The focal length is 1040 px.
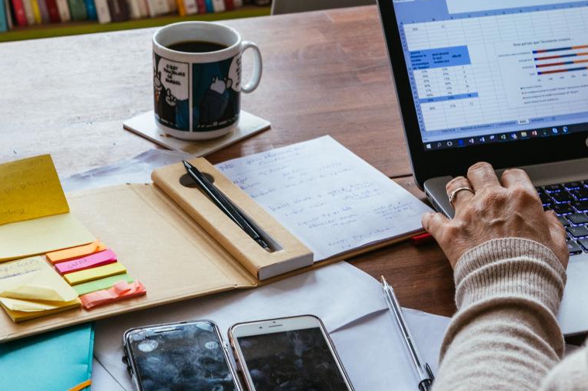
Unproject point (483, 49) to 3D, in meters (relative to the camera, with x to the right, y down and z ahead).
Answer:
(0.20, -0.15, 1.09)

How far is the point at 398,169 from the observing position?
1.16 meters

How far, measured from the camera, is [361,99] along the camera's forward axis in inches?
52.0

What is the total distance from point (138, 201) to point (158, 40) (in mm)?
224

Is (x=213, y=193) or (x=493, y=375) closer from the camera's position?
(x=493, y=375)

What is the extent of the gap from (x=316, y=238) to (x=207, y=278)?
13cm

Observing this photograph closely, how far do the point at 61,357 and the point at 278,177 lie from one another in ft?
1.21

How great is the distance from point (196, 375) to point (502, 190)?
0.35m

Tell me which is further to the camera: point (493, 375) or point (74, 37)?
point (74, 37)

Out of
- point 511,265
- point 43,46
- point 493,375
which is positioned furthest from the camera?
point 43,46

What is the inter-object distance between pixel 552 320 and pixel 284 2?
1.14m

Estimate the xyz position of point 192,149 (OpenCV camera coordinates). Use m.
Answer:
(-0.12, -0.05, 1.18)

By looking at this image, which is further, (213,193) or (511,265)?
(213,193)

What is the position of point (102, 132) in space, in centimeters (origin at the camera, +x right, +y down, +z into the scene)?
(-23, -7, 122)

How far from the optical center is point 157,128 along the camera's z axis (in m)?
1.22

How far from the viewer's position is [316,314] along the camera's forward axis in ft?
2.94

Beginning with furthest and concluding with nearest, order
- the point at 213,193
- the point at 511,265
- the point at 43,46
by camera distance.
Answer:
1. the point at 43,46
2. the point at 213,193
3. the point at 511,265

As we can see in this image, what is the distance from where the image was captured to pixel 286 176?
1.12m

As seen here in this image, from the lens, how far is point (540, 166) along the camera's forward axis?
1095mm

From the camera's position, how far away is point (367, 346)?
87cm

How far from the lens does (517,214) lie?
93cm

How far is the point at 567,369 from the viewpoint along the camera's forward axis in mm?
583

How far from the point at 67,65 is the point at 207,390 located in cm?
72
